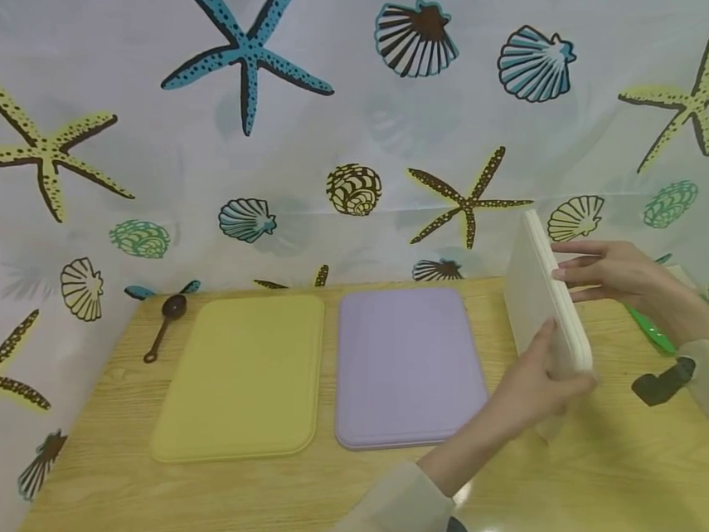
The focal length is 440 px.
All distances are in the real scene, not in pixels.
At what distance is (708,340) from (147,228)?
734 mm

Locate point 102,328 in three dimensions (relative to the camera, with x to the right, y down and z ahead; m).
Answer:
(-0.392, 0.109, 0.731)

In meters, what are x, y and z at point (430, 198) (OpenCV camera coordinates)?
(0.116, -0.113, 0.661)

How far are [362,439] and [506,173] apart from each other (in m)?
0.463

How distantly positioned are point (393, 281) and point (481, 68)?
1.395ft

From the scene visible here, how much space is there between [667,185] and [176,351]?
82.8 centimetres

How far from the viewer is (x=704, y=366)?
365mm

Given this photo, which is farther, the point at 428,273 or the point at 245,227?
the point at 428,273

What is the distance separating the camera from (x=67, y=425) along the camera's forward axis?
2.115 ft

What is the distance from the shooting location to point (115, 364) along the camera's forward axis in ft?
2.405

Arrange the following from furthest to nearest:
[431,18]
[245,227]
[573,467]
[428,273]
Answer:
[428,273], [245,227], [573,467], [431,18]

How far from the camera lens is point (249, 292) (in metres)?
0.824

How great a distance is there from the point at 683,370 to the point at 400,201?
425mm

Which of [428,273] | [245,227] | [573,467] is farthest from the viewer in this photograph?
[428,273]

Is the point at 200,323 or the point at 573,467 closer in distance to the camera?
the point at 573,467

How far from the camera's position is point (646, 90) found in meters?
0.533

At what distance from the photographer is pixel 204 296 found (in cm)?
82.1

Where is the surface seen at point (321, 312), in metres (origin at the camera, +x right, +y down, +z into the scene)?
(-0.056, 0.089, 0.777)

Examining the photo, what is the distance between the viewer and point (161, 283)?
818 mm

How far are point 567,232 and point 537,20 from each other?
0.383m

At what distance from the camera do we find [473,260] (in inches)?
30.55

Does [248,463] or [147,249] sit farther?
[147,249]

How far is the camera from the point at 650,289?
1.349 ft
